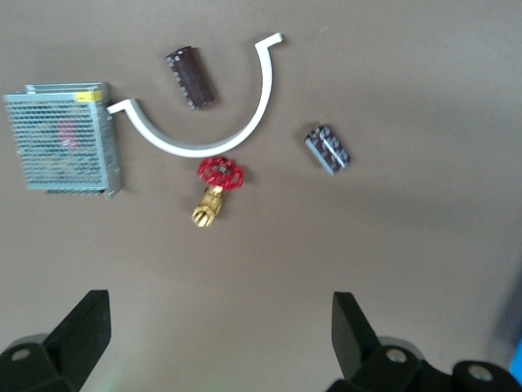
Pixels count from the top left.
estimated width of the dark brown cylindrical capacitor ... 27 millimetres
the dark brown cylindrical capacitor actual length ... 63 millimetres
the dark brown cylindrical capacitor camera range ... 390 millimetres
